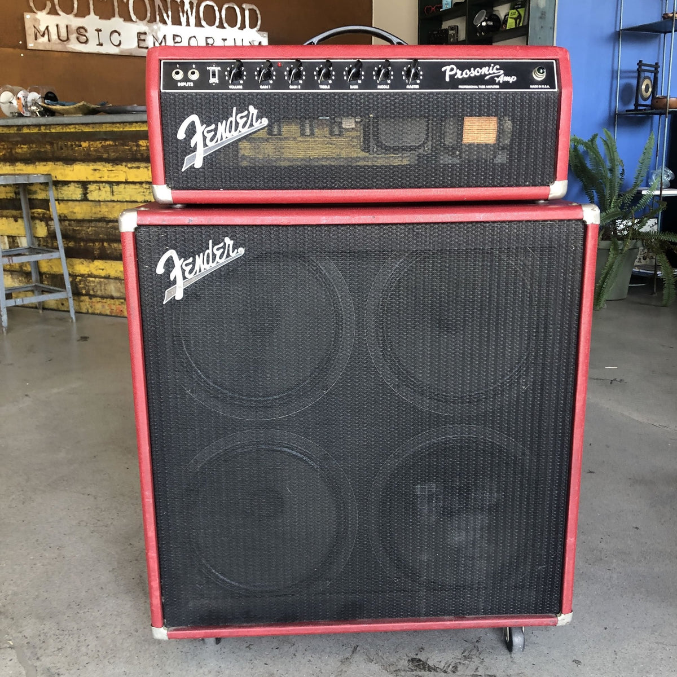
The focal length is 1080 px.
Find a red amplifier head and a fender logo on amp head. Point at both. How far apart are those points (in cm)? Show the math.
Red amplifier head: at (356, 122), depth: about 167.5 cm
Fender logo on amp head: at (218, 133), depth: about 166.7 cm
Offset in the image plane: about 21.4 cm
Depth offset = 167.5 - 166.7 = 0.8 cm
Straight-line distance = sqrt(offset in the image plane^2 + depth offset^2) = sqrt(21.4^2 + 0.8^2) = 21.4 cm
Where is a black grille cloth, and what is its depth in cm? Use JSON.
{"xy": [363, 421], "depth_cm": 176.6}
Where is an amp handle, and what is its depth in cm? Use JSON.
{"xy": [356, 30], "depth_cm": 183.1}
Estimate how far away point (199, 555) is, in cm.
184.7
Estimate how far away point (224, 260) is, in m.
1.687
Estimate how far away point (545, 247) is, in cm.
169.9
